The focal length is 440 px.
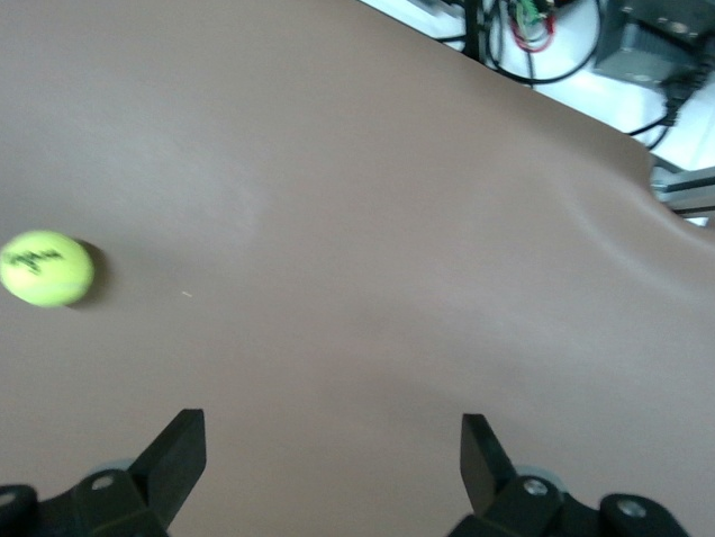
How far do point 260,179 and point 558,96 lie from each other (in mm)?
341

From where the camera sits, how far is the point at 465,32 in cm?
47.1

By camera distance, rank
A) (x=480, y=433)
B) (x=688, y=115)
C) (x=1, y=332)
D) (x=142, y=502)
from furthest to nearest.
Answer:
1. (x=688, y=115)
2. (x=1, y=332)
3. (x=480, y=433)
4. (x=142, y=502)

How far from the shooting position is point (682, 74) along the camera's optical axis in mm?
460

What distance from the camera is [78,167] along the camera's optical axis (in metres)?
0.443

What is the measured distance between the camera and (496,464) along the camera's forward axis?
0.116 meters

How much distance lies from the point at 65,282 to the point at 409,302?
1.096ft

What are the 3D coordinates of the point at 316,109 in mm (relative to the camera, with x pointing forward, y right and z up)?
(462, -43, 167)

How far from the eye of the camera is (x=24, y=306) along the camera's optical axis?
443 millimetres

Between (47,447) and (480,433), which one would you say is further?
(47,447)

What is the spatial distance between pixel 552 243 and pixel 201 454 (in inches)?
17.52

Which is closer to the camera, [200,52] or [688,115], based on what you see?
[200,52]

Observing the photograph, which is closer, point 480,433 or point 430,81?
point 480,433

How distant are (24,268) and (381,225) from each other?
334 mm

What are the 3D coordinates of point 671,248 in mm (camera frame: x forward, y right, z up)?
(500, 365, 24)

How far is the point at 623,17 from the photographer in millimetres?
443

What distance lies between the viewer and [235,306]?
0.460m

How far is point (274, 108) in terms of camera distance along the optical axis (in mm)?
458

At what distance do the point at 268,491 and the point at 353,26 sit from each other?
0.507 m

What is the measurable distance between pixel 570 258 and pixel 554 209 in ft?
0.190

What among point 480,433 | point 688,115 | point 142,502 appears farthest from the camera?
point 688,115

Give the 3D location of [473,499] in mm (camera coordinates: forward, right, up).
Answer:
(134, 36, -72)

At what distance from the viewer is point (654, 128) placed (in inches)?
19.37
